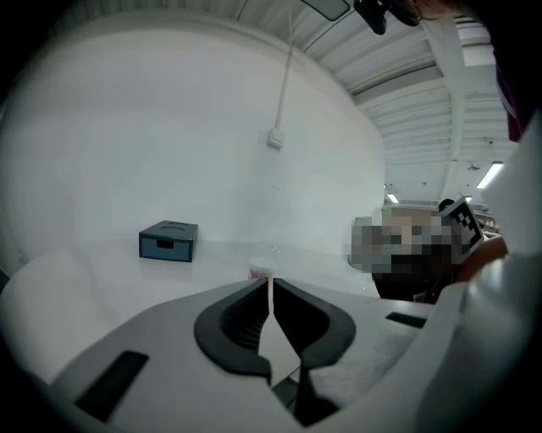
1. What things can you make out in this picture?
There is a dark blue-grey box with a drawer-like front, a small white item on a white surface, a black gripper, a white wall and some ceiling lights.
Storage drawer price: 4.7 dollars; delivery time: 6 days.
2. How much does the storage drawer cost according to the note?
The storage drawer costs 4.7 dollars.
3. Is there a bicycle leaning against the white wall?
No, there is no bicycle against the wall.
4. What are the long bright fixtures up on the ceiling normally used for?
Lighting up the room
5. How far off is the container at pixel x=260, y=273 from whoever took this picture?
Depth: 23.6 centimeters.
